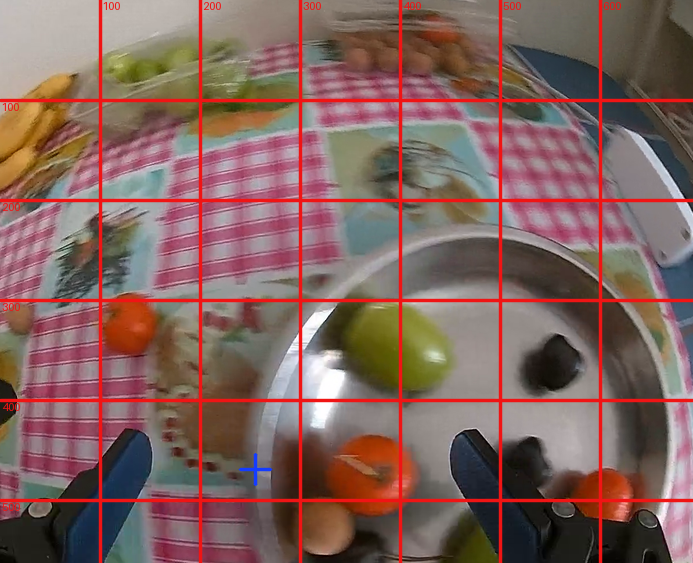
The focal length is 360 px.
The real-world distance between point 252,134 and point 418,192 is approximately one hundred forty-four millimetres.
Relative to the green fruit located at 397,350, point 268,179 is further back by ninety-three millimetres.
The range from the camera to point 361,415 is one hundred seventy-three millimetres.
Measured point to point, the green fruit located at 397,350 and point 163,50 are four hundred nine millimetres apart.
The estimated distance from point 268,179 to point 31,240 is two hundred forty-six millimetres.
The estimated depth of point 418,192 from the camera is two hundred forty millimetres.
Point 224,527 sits one hundred forty-five millimetres from the camera.
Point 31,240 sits two hundred forty-five millimetres from the camera.
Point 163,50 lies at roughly three hundred ten millimetres from the camera.
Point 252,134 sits two hundred seventy-four millimetres from the camera.
